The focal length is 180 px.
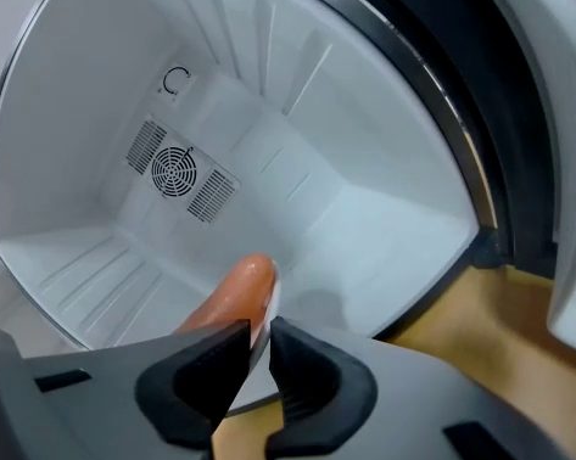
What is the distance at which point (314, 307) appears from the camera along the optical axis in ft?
0.676

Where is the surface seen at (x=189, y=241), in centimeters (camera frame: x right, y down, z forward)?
(-18.1, 2.2, 30.8)

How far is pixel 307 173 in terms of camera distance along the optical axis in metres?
0.291

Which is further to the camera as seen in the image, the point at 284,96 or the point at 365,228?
the point at 365,228

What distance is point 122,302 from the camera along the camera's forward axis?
199 millimetres

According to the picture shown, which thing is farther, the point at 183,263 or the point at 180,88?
the point at 183,263

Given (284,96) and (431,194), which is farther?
(284,96)

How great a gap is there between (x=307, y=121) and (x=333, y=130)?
42 millimetres

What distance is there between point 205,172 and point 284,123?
0.479ft

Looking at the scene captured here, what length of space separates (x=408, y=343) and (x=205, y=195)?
0.336 metres

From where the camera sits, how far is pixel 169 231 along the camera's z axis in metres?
0.296

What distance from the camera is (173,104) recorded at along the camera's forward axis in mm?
222

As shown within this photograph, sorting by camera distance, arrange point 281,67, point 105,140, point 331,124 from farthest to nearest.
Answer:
point 105,140
point 331,124
point 281,67

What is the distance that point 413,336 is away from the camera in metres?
0.152

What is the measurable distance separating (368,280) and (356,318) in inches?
1.55

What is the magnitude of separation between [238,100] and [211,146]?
0.271ft

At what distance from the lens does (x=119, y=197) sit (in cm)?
25.7

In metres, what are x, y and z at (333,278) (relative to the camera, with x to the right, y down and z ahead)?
(0.054, 0.057, 0.215)

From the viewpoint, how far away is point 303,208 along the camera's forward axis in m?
0.313

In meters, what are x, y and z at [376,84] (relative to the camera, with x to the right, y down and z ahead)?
(0.052, -0.080, 0.083)

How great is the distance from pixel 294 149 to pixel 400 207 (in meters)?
0.173

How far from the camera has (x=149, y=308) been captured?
0.752 feet

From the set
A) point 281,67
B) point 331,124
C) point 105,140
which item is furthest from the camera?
point 105,140
